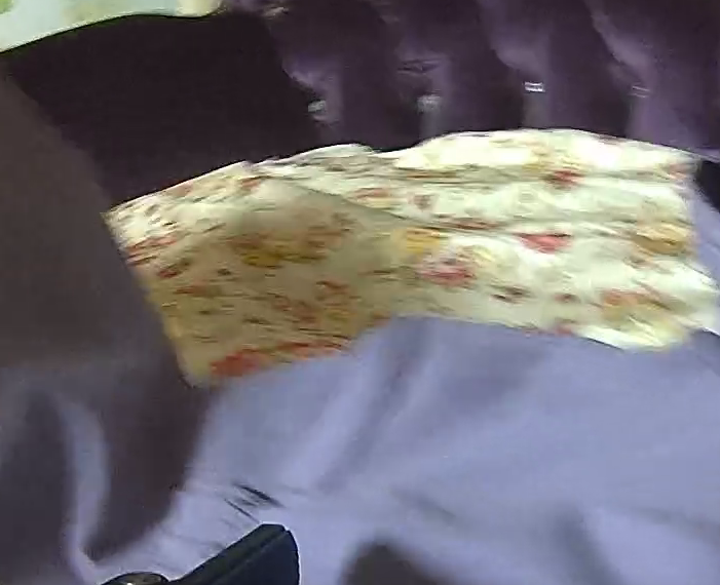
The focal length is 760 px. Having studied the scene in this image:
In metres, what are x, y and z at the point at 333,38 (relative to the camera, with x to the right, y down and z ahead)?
(-0.034, -0.246, 0.720)

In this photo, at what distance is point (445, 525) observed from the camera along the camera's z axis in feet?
0.64

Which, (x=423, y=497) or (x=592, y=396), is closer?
(x=423, y=497)

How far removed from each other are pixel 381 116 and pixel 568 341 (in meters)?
0.51

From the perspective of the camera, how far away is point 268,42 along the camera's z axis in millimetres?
729

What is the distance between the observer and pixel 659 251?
385mm

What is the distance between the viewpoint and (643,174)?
0.49 meters

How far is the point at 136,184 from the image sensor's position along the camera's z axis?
0.65 metres

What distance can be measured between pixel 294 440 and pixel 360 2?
0.57m

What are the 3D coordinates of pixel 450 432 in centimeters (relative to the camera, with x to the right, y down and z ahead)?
(2.7, 4.2, 22.6)

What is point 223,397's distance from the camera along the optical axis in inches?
10.26

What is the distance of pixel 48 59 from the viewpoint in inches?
26.03

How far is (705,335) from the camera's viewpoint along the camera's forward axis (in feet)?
0.85

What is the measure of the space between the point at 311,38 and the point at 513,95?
21.0cm

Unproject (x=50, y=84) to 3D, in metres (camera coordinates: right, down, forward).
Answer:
(-0.293, -0.192, 0.654)

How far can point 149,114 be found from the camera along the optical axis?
2.208ft

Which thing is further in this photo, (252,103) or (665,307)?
(252,103)

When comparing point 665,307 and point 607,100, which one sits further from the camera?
point 607,100

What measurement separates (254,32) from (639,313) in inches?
20.78

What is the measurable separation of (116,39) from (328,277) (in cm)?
42.2

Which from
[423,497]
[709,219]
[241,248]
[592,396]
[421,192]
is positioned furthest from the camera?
[421,192]

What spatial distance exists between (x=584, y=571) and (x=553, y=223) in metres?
0.29

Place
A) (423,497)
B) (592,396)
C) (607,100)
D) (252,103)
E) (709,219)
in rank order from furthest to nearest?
(252,103) > (607,100) > (709,219) > (592,396) > (423,497)
